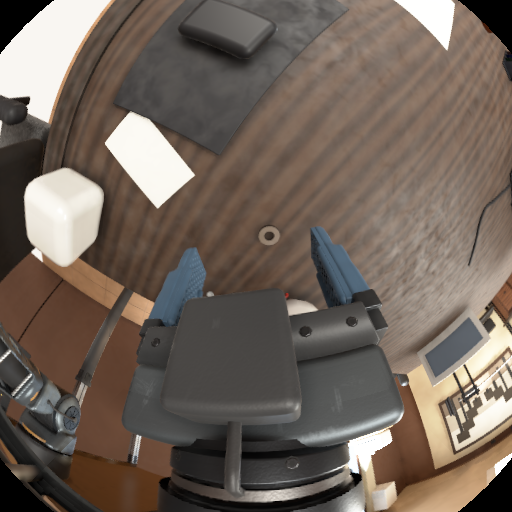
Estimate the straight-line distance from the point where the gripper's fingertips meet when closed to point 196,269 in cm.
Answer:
4.8

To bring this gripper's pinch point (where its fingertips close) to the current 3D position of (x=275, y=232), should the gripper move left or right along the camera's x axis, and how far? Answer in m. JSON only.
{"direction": "right", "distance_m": 0.038}

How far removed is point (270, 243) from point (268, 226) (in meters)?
0.04

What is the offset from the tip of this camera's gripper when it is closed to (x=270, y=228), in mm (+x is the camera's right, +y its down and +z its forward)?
(28, -47, 202)

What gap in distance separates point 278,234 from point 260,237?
34 mm

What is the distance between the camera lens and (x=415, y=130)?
245 millimetres

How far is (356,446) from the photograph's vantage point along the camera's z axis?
167.5 cm

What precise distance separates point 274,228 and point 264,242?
0.114 feet

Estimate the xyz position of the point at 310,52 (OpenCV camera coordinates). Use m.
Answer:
(0.089, -0.331, 0.187)

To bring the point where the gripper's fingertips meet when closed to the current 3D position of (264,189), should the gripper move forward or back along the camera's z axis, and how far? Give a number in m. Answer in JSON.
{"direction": "forward", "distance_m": 0.169}

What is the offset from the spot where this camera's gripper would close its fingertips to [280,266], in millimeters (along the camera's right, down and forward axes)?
(54, 26, 261)

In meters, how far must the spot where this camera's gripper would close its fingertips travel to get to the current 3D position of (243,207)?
0.20

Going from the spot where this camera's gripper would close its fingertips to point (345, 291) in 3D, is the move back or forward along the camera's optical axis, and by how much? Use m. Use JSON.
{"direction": "back", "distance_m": 0.070}

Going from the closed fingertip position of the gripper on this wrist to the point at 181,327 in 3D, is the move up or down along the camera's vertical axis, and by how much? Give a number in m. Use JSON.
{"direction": "down", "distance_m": 0.023}

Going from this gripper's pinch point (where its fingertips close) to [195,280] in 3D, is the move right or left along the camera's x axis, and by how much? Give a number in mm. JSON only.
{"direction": "left", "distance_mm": 44}

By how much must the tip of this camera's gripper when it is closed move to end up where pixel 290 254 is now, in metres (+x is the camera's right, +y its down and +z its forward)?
(0.072, 0.000, 0.244)

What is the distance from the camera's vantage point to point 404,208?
342 millimetres

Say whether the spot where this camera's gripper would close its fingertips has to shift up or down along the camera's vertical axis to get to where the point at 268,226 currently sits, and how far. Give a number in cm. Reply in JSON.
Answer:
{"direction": "up", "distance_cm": 5.1}

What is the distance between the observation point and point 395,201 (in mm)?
335

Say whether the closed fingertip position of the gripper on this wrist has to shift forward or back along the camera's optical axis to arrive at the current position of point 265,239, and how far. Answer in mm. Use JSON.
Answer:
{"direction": "forward", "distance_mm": 215}
